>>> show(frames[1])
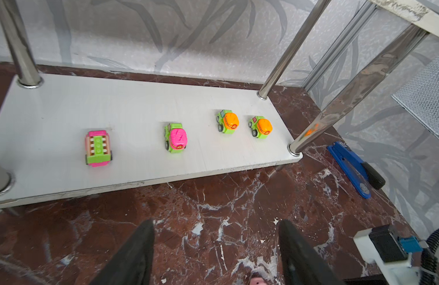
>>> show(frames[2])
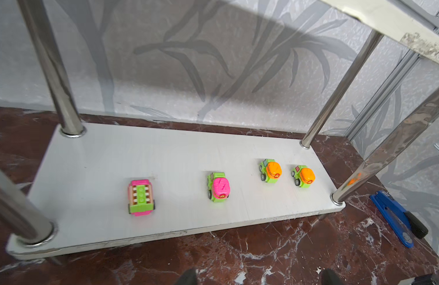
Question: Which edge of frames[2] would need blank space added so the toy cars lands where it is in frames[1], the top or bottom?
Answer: bottom

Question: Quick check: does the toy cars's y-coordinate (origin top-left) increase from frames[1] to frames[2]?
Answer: yes

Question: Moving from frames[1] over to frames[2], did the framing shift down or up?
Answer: up

